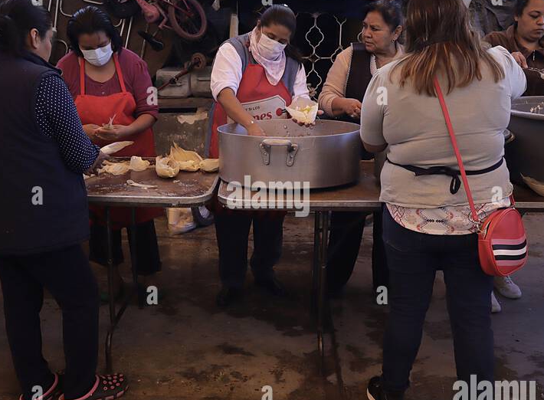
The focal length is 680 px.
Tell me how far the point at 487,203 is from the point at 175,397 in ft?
5.77

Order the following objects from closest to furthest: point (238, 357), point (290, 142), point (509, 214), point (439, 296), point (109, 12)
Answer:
point (509, 214)
point (290, 142)
point (238, 357)
point (439, 296)
point (109, 12)

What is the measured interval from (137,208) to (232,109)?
889mm

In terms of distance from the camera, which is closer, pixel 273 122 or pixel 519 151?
pixel 519 151

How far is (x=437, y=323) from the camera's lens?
4.19 meters

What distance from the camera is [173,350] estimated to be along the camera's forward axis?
3.79 metres

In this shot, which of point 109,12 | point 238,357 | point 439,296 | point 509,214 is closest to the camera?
point 509,214

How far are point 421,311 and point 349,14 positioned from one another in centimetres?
402

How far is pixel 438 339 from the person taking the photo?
3971mm

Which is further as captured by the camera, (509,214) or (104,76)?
(104,76)

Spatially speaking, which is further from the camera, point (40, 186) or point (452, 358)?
point (452, 358)

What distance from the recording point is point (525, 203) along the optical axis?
313cm

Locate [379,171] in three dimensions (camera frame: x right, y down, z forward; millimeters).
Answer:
(535, -141, 3406)

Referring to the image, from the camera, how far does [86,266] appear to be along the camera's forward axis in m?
3.04

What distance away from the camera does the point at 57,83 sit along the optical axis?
9.12ft

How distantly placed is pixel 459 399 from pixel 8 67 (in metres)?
2.38

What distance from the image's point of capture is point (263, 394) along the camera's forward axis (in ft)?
11.0

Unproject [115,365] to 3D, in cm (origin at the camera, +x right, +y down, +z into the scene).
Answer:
(-85, 89, 365)

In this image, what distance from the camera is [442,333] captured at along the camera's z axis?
4.05m

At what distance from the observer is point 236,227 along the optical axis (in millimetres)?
4257

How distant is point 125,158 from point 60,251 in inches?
47.7

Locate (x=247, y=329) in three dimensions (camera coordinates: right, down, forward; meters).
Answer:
(-0.15, 0.78, 4.06)

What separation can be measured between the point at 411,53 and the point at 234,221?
1931 millimetres
